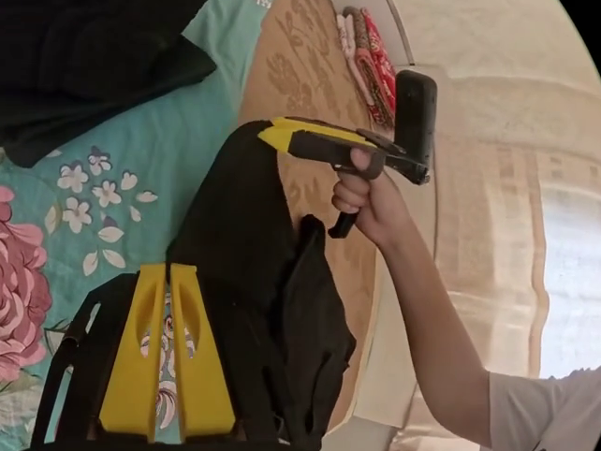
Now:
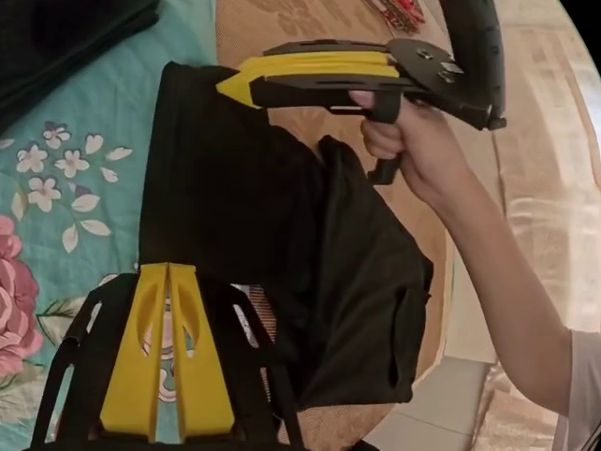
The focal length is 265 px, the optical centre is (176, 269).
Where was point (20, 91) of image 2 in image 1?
[92, 114]
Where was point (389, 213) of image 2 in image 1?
[333, 286]
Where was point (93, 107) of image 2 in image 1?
[134, 146]
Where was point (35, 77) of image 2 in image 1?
[110, 107]
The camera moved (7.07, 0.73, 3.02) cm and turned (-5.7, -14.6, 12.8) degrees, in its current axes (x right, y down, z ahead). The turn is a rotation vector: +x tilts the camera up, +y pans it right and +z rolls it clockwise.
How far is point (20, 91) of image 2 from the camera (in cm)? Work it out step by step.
In image 1: (92, 114)
Lens distortion: too large to triangulate
Depth ≈ 15.0 cm
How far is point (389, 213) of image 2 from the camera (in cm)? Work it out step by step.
In image 1: (333, 286)
Lens distortion: too large to triangulate
Depth ≈ 45.4 cm
